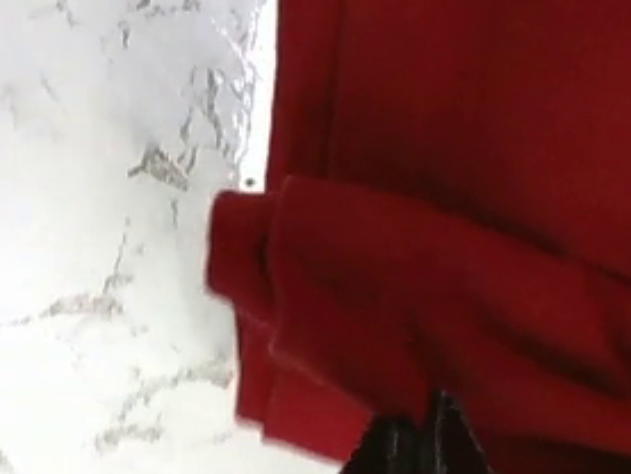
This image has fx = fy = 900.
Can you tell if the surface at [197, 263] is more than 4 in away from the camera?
yes
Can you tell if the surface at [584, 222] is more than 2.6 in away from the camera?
yes
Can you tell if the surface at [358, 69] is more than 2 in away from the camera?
yes
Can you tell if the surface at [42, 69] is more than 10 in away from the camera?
no
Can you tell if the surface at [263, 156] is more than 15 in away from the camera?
no
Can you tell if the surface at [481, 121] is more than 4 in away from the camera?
yes
